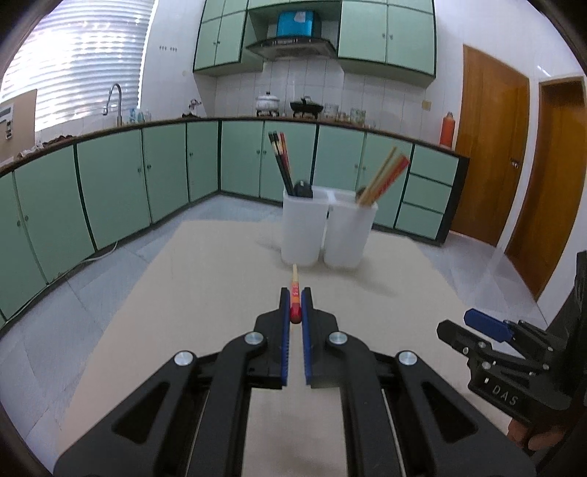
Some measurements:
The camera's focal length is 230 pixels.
- The point at 428,224: more than 2m from the lens or not? Return a boolean.
= false
- The point at 172,136: more than 0.7m from the lens or not? Return a boolean.
= true
- The point at 219,111: more than 3.6m from the lens or not? Return a boolean.
= false
- The point at 443,332: more than 0.2m from the lens or not? Return a boolean.
= false
